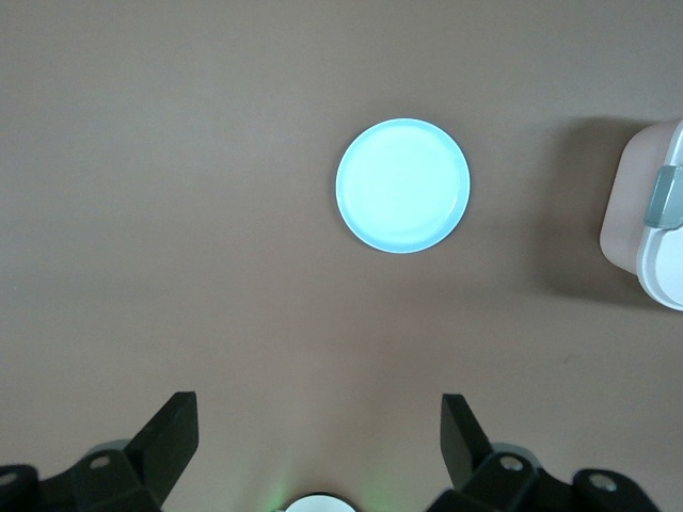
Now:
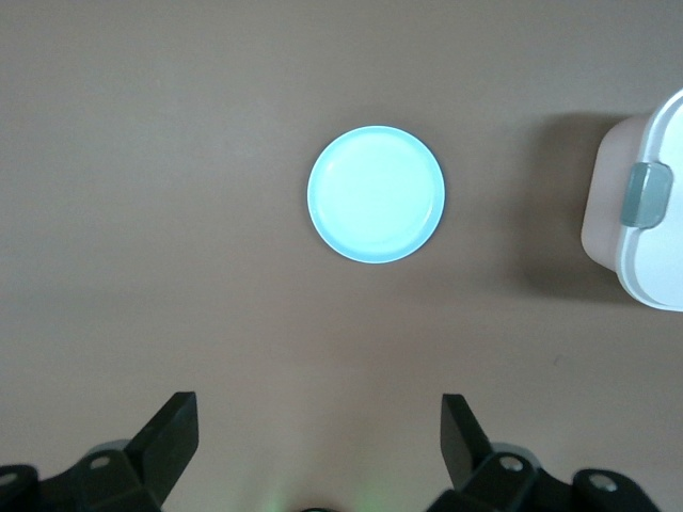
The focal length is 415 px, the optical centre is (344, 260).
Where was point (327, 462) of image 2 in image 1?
[336, 447]
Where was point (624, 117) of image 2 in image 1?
[650, 123]
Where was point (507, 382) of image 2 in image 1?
[518, 377]
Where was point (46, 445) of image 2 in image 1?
[61, 415]
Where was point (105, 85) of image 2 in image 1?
[143, 64]
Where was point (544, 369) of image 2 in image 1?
[555, 366]
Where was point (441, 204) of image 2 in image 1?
[465, 198]
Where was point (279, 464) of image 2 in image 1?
[288, 446]
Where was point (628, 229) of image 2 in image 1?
[651, 230]
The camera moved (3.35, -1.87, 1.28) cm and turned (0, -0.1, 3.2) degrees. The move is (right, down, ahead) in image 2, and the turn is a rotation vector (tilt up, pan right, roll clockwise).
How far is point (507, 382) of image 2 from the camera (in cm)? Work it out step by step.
Match in image 1: (518, 377)
Lens distortion: small
Without the rotation = (518, 377) rotated by (0, 0.1, -3.2) degrees = (525, 367)
Parallax in x = 525 - 507 = 18 px
Pixels from centre = 525 - 344 = 181 px
Depth = (focal length * move right - pixels from centre * move ahead) / parallax = (415 * 3.35 - 181 * 1.28) / 18 = (1390.25 - 231.68) / 18 = 1158.57 / 18 = 64.4 cm
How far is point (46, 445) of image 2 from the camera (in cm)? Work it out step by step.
Match in image 1: (61, 415)
Lens distortion: small
Without the rotation = (61, 415) rotated by (0, 0.1, -3.2) degrees = (71, 430)
Parallax in x = 71 - 46 = 25 px
Pixels from centre = 71 - 344 = -273 px
Depth = (focal length * move right - pixels from centre * move ahead) / parallax = (415 * 3.35 - (-273) * 1.28) / 25 = (1390.25 - (-349.44)) / 25 = 1739.69 / 25 = 69.6 cm
